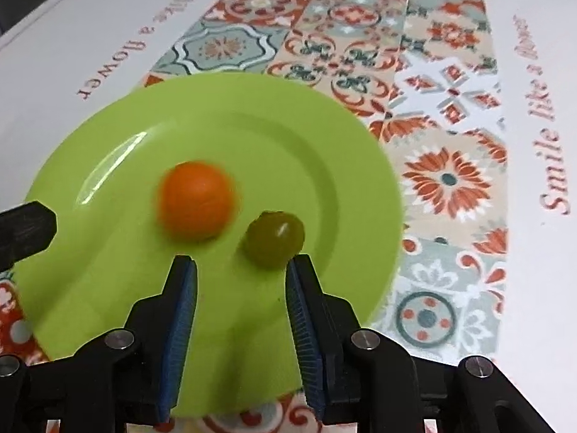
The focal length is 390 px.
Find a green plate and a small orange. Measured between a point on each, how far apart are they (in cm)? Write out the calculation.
Green plate: at (292, 150), depth ≈ 23.5 cm
Small orange: at (195, 192), depth ≈ 18.8 cm
Difference in the image plane ≈ 5.8 cm
Depth difference = 23.5 - 18.8 = 4.7 cm
Total distance = √(difference in the image plane² + depth difference²) = √(5.8² + 4.7²) = 7.5 cm
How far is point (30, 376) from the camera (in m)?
0.06
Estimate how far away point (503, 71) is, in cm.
27.8
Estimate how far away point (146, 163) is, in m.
0.25
